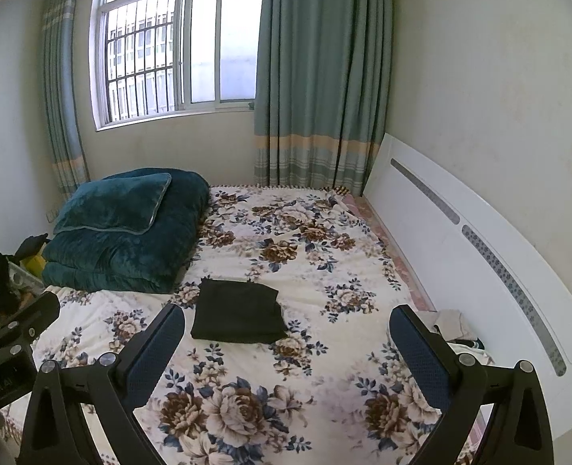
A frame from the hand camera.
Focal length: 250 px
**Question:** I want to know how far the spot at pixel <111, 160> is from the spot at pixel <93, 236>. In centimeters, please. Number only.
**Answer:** 111

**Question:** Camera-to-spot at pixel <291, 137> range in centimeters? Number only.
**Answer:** 166

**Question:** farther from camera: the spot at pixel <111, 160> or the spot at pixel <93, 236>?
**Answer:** spot at pixel <111, 160>

